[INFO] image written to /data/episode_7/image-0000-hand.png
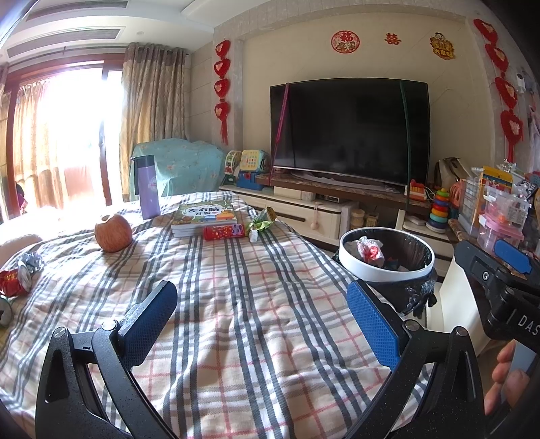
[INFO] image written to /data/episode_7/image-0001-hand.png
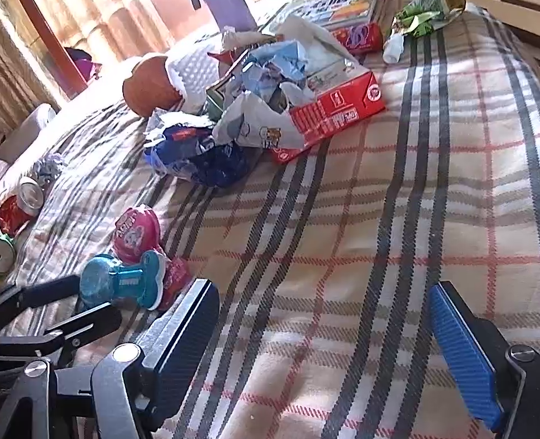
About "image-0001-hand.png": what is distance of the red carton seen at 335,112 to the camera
213 mm

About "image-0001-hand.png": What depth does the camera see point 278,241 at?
191 mm

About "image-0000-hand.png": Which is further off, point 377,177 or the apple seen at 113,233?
point 377,177

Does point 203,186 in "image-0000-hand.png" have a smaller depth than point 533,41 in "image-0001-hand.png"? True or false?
false

